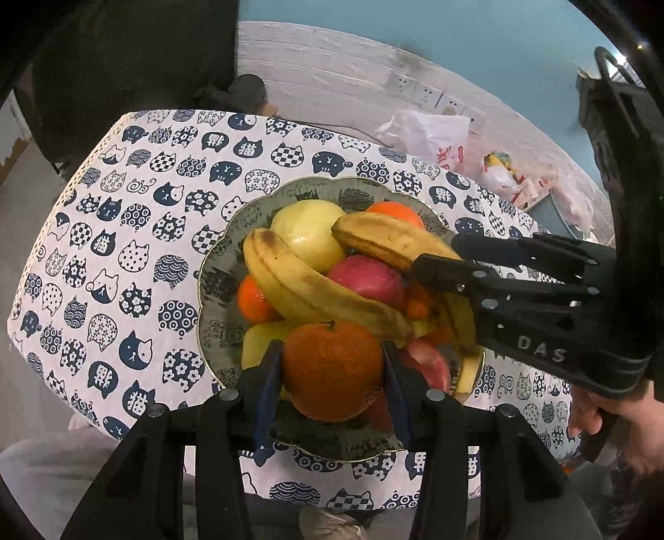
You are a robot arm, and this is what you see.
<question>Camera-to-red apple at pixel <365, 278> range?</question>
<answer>180 mm from the camera.</answer>
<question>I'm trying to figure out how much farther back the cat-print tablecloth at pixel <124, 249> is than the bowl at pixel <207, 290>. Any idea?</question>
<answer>I'd say 33 mm.</answer>
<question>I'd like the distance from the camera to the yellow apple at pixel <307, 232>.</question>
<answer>Approximately 194 mm.</answer>
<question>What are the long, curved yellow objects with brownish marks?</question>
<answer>They are bananas.</answer>
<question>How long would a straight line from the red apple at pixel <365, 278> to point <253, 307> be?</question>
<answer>The distance is about 84 mm.</answer>
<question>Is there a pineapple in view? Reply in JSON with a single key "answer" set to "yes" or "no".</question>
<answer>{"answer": "no"}</answer>
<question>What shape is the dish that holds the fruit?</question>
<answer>The dish is round.</answer>
